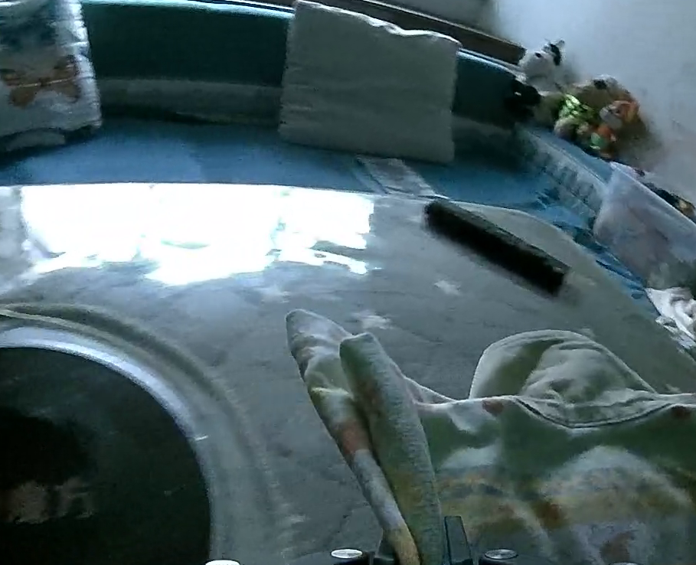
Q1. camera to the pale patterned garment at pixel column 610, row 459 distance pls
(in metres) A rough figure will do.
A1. 0.20 metres

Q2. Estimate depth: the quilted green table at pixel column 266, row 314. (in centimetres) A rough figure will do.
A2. 39 centimetres

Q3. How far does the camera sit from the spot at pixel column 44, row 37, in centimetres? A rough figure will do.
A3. 130 centimetres

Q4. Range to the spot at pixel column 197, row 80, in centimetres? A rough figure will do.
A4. 169 centimetres

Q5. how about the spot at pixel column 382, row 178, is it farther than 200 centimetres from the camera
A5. no

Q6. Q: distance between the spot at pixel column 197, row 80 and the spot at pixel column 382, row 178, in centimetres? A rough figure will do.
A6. 67 centimetres

